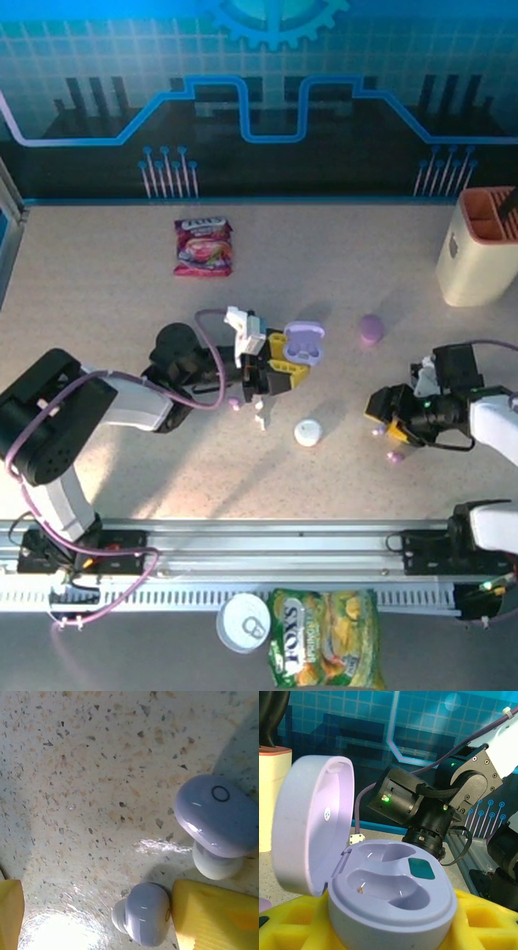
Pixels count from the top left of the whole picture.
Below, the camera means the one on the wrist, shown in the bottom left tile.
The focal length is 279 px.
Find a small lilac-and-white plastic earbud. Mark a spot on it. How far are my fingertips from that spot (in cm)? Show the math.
Where the fingertips would meet: pixel (97, 893), depth ≈ 9.3 cm
Small lilac-and-white plastic earbud: pixel (144, 913), depth ≈ 8.8 cm
Forward = object depth - fingertip depth = 8.8 - 9.3 = -0.5 cm
Right of the fingertips ≈ 1.5 cm
Down from the fingertips ≈ 0.5 cm
Total distance = √(forward² + right² + down²) = √((-0.5)² + 1.5² + 0.5²) = 1.7 cm
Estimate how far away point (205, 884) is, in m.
0.084
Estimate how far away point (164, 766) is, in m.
0.080
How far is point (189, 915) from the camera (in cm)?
7.7
